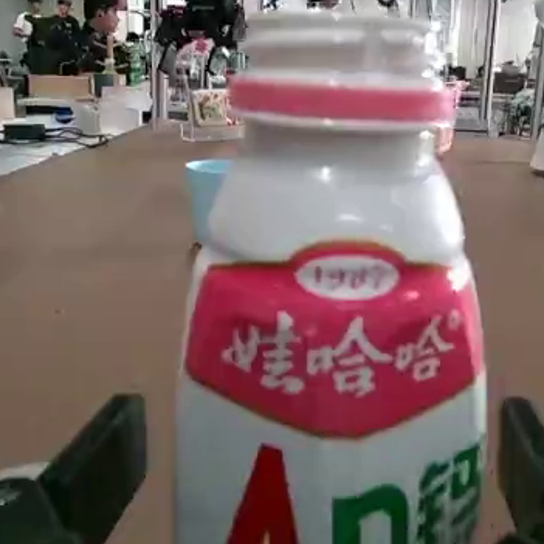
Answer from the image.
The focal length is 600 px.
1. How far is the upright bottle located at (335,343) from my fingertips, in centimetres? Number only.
7
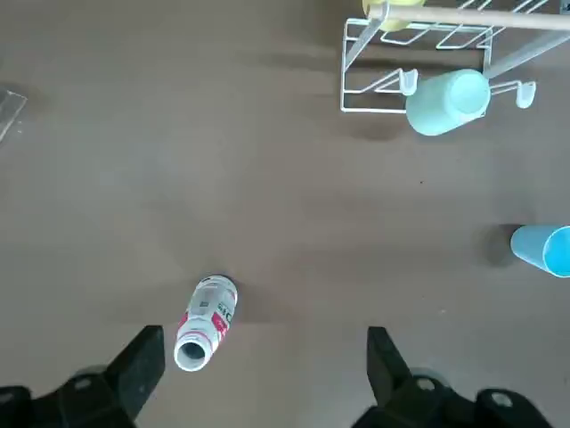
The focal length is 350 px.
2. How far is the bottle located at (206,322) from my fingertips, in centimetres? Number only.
27
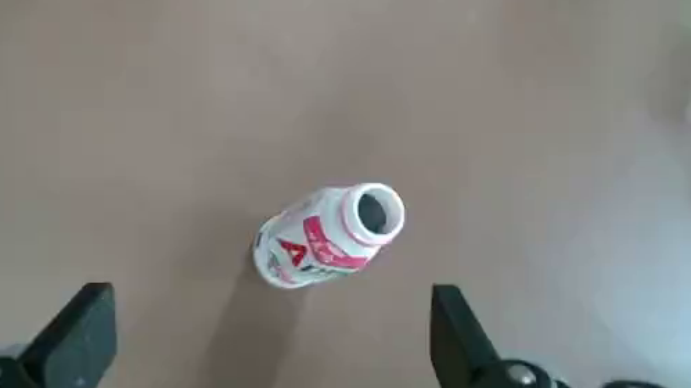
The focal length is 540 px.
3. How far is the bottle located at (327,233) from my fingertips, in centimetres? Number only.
20
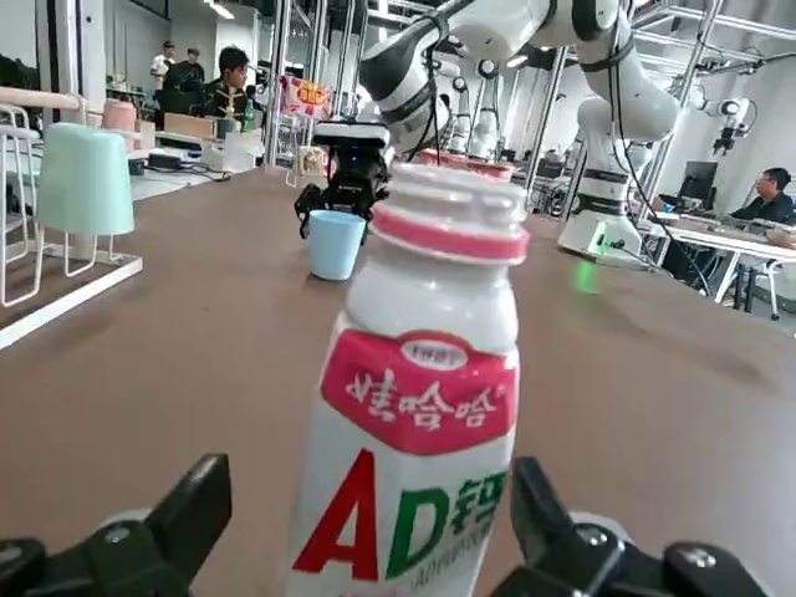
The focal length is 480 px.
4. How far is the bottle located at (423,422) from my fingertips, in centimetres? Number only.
5
